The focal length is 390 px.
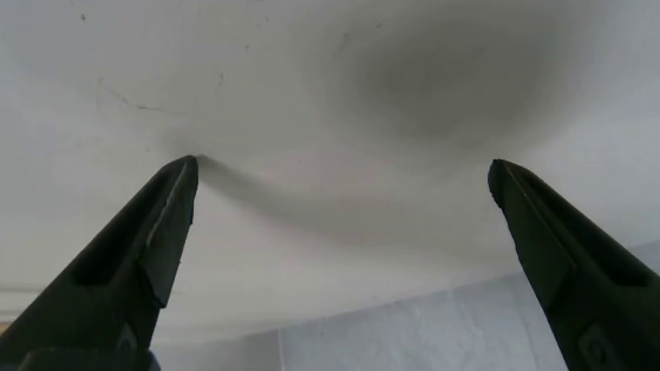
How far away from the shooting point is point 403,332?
0.750 m

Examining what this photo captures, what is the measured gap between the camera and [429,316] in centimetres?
71.8

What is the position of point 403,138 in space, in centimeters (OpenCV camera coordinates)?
(2.8, -1.8, 15.1)

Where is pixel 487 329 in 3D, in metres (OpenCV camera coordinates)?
(0.260, 0.238, 0.650)

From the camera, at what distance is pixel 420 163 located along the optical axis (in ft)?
0.571

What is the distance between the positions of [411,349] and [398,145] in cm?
67.2

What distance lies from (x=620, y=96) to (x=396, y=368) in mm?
711

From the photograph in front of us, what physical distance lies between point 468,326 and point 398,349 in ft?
0.492

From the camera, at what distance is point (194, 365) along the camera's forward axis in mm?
744

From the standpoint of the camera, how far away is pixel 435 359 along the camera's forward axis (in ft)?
2.291

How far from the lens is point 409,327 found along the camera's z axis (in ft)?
2.443

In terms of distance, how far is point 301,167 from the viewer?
0.524 ft

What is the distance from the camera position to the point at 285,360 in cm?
90.9

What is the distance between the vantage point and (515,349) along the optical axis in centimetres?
61.6

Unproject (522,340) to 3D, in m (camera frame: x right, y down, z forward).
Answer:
(0.299, 0.242, 0.611)
